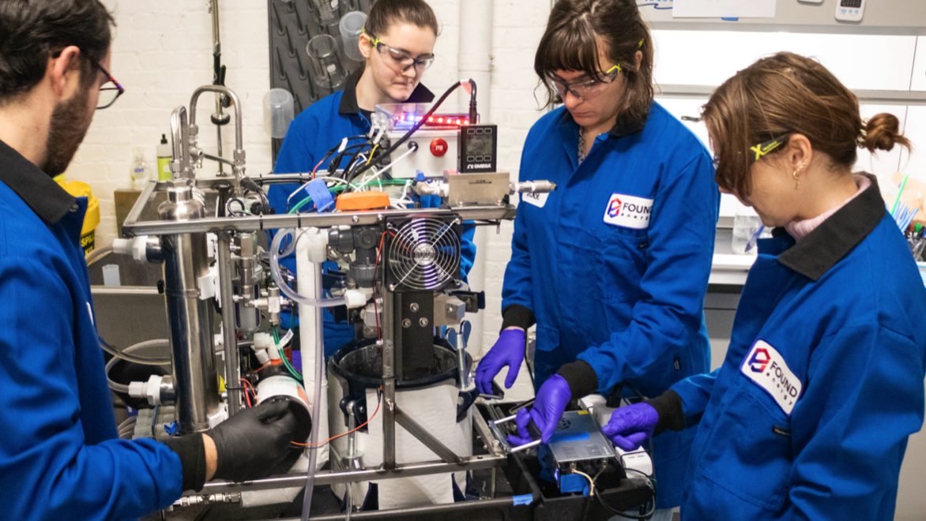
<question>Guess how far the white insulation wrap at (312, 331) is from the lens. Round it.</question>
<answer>2.0 m</answer>
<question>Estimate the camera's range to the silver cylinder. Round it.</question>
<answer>2.0 m</answer>
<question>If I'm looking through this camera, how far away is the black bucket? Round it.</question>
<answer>2.1 m</answer>
